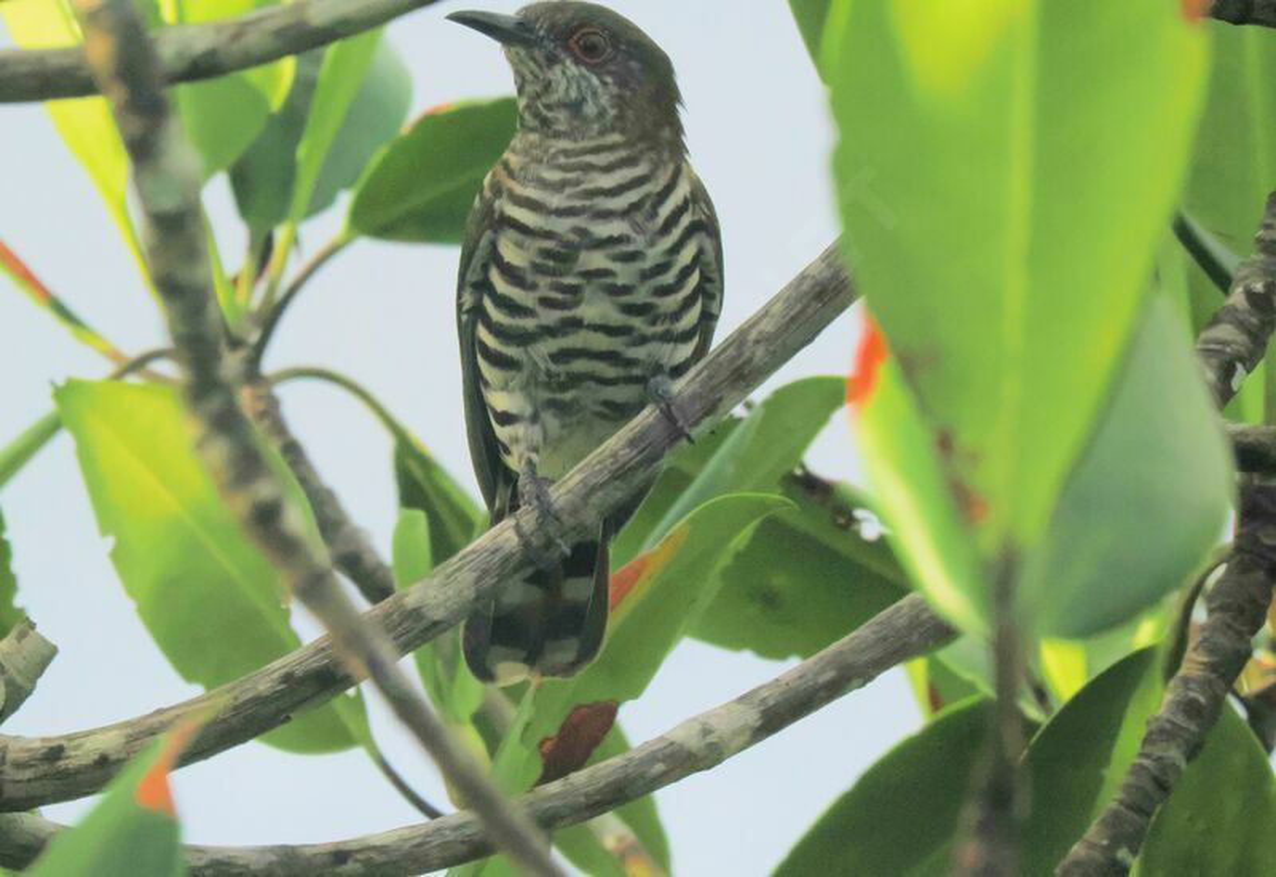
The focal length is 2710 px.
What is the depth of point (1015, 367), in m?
0.331
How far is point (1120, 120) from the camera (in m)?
0.328
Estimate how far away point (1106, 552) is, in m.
0.339
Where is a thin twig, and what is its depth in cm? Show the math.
Position in the image: (322, 501)
Opposite edges: (249, 385), (383, 598)
Size in the image = √((383 − 249)² + (598 − 385)²) = 252 px
Actual size ≈ 5.6 cm
Distance from the camera = focal length × actual size ÷ size in the image = 2710 × 5.6 ÷ 252 = 60.2 cm
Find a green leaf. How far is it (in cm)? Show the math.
Position in the image: (185, 547)
Opposite edges: (86, 381), (310, 751)
Size in the image = √((310 − 86)² + (751 − 381)²) = 433 px
Actual size ≈ 8.2 cm
Distance from the camera = focal length × actual size ÷ size in the image = 2710 × 8.2 ÷ 433 = 51.3 cm
